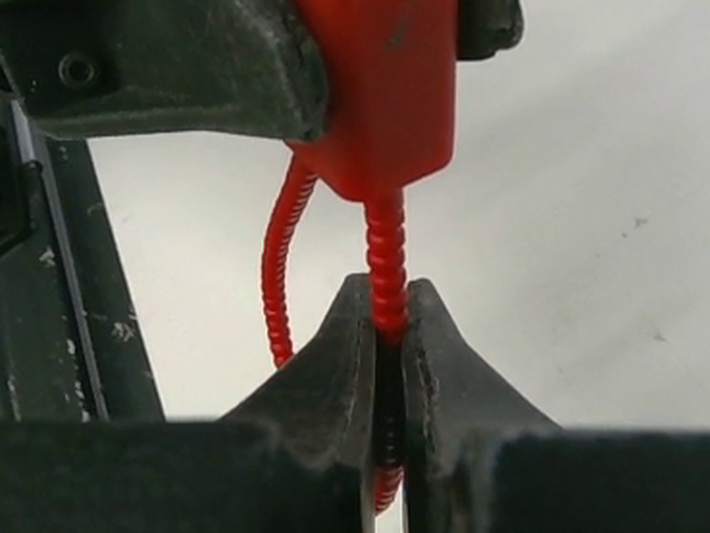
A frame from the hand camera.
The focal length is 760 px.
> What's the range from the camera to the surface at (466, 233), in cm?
40.3
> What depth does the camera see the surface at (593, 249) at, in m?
0.372
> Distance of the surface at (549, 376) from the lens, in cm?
35.3
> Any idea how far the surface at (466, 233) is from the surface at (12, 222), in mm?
318
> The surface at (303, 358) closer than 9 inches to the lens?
Yes.
